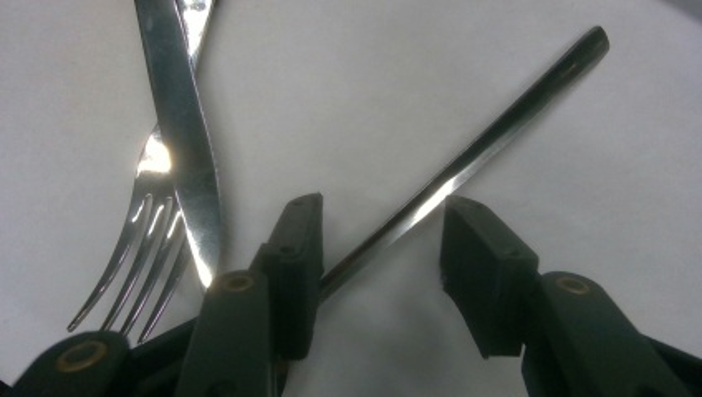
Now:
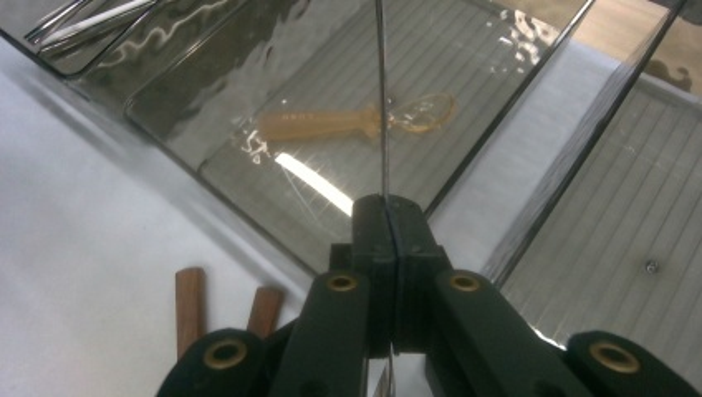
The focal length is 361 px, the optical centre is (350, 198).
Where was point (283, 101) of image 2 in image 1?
out of view
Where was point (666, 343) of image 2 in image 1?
out of view
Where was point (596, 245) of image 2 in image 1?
out of view
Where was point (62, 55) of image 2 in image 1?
out of view
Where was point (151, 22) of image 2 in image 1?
out of view
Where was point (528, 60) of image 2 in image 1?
out of view
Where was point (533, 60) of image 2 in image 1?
out of view
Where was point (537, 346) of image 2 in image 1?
on the gripper
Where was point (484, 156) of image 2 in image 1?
out of view
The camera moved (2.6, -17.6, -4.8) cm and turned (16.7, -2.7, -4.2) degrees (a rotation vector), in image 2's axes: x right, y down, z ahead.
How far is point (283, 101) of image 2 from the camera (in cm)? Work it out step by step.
In image 1: out of view, so can't triangulate
Estimated depth: about 26.5 cm
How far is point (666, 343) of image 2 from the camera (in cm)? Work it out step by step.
In image 1: out of view, so can't triangulate
Estimated depth: about 19.4 cm
